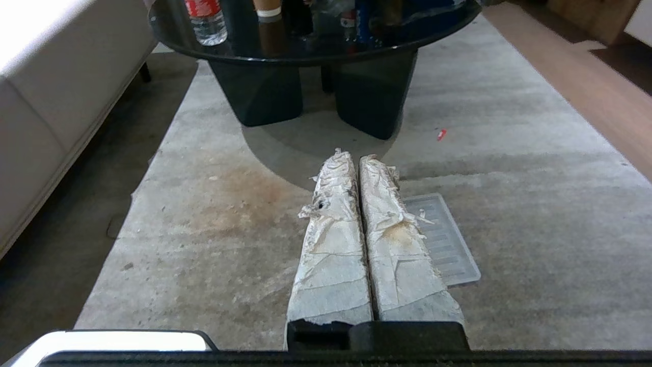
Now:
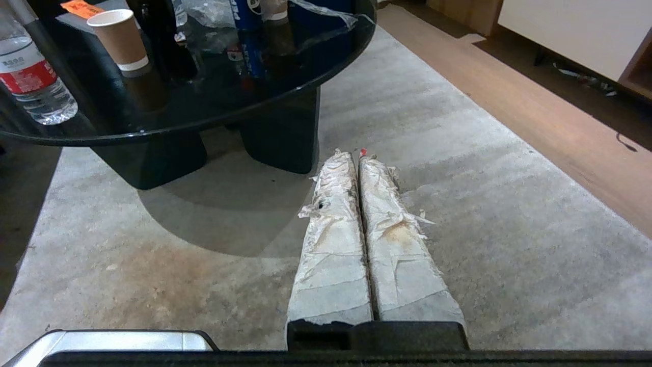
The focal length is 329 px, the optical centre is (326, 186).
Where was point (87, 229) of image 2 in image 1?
[199, 147]
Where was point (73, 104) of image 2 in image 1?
[224, 33]
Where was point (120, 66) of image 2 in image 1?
[259, 12]
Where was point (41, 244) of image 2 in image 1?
[166, 150]
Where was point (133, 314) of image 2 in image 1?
[223, 215]
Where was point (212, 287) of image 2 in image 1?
[287, 210]
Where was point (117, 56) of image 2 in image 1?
[259, 3]
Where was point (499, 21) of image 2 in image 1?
[626, 30]
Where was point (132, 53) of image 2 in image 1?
[269, 2]
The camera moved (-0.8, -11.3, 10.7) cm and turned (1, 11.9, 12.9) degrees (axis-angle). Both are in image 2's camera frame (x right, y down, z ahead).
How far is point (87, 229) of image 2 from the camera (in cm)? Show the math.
Same point in image 1: (199, 147)
Lens distortion: small
With the camera's turn undone = (199, 147) rotated by (-1, -11.9, -12.9) degrees = (107, 190)
Disparity in y = 190 - 229 = -39 px
Pixels from centre = 190 - 186 = 4 px
Depth = (focal length * move down - pixels from centre * move ahead) / disparity = (329 * (-11.3) - 4 * 10.7) / (-39) = (-3717.7 - 42.8) / (-39) = -3760.5 / (-39) = 96.4 cm
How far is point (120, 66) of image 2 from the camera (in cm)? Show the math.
Same point in image 1: (259, 12)
Lens distortion: small
With the camera's turn undone = (259, 12) rotated by (-1, -11.9, -12.9) degrees = (145, 34)
Disparity in y = 34 - 66 = -32 px
Pixels from centre = 34 - 186 = -152 px
Depth = (focal length * move down - pixels from centre * move ahead) / disparity = (329 * (-11.3) - (-152) * 10.7) / (-32) = (-3717.7 - (-1626.4)) / (-32) = -2091.3 / (-32) = 65.4 cm
